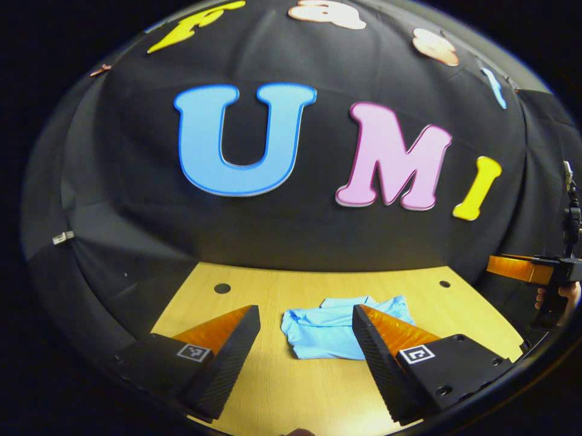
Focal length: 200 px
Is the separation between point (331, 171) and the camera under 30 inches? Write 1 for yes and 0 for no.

1

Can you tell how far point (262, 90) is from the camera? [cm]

35

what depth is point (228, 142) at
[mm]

415

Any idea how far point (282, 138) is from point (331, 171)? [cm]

15

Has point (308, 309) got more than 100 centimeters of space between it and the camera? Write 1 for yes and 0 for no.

0

